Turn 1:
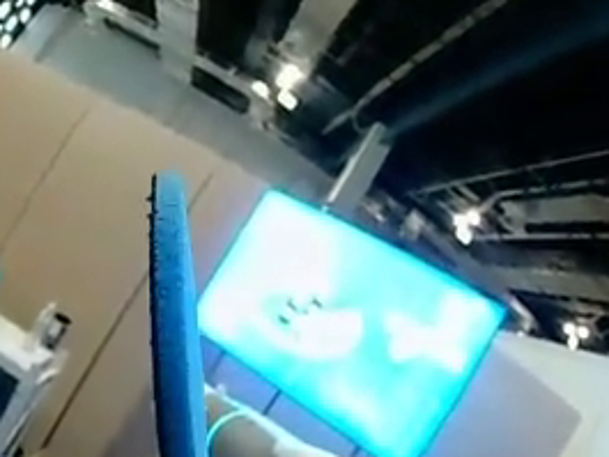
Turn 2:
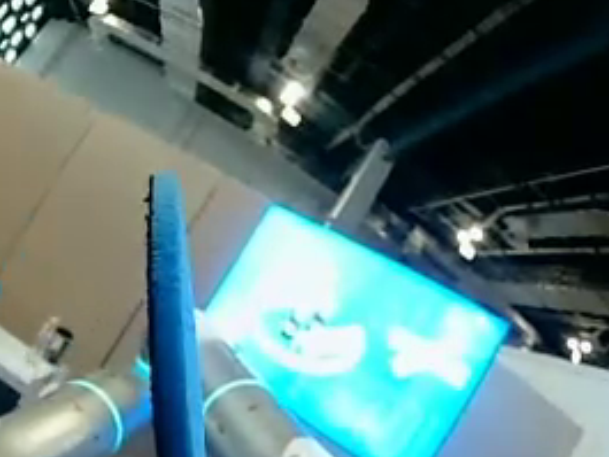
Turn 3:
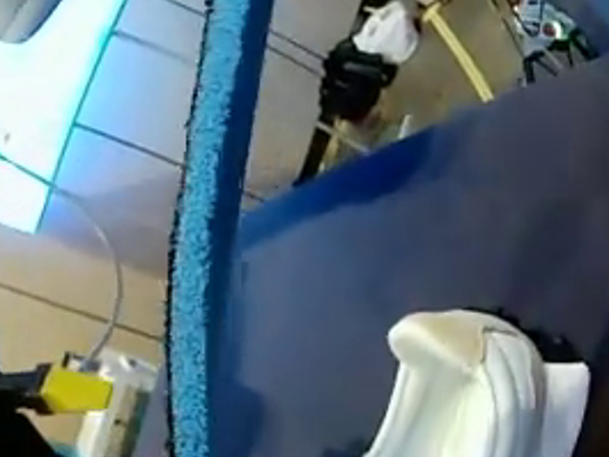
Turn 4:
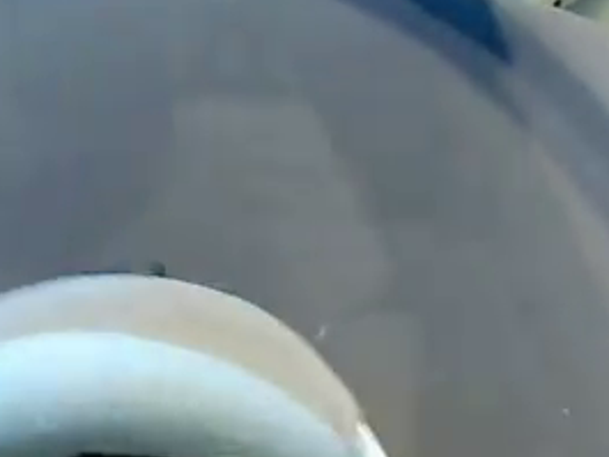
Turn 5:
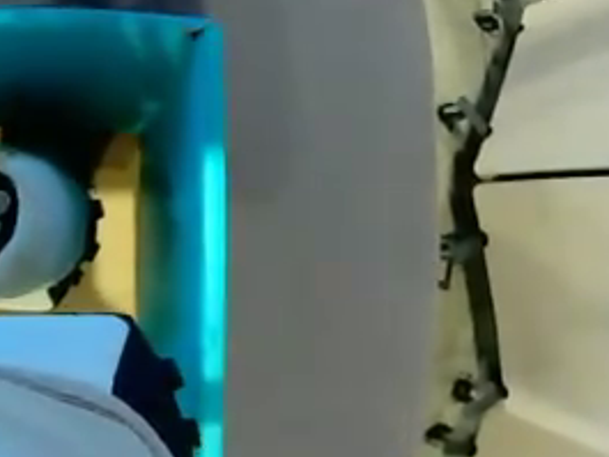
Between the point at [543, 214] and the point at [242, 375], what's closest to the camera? Between the point at [543, 214] and the point at [242, 375], the one that comes first in depth is the point at [242, 375].
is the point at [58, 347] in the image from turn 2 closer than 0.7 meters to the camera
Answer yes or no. no
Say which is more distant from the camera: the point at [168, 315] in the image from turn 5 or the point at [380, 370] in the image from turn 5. Between the point at [168, 315] in the image from turn 5 and the point at [380, 370] in the image from turn 5, the object deeper in the scene is the point at [380, 370] in the image from turn 5.
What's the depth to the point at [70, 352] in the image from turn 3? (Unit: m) The point at [70, 352] in the image from turn 3 sits 1.83 meters from the camera.
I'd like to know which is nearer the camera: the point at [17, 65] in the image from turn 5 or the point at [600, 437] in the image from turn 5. In the comparison between the point at [17, 65] in the image from turn 5 and the point at [600, 437] in the image from turn 5, the closer to the camera is the point at [17, 65] in the image from turn 5.
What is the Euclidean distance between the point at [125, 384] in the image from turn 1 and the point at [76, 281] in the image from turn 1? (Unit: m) A string stretched from the point at [125, 384] in the image from turn 1 to the point at [76, 281] in the image from turn 1 would measure 0.56 meters.
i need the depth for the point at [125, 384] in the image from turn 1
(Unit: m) The estimated depth of the point at [125, 384] in the image from turn 1 from the camera is 2.10 meters.
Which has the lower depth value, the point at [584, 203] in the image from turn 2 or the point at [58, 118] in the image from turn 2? Weighing the point at [584, 203] in the image from turn 2 against the point at [58, 118] in the image from turn 2 for camera distance, the nearer is the point at [58, 118] in the image from turn 2.
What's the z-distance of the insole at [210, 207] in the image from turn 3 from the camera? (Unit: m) By my estimate, the insole at [210, 207] in the image from turn 3 is 0.07 meters from the camera.
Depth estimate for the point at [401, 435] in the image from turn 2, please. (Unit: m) Seen from the camera, the point at [401, 435] in the image from turn 2 lies at a depth of 1.48 meters.
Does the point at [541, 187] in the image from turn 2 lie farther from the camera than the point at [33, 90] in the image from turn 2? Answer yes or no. yes
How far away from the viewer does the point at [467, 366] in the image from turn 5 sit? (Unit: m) Along the camera's viewing axis, the point at [467, 366] in the image from turn 5 is 1.47 meters out.
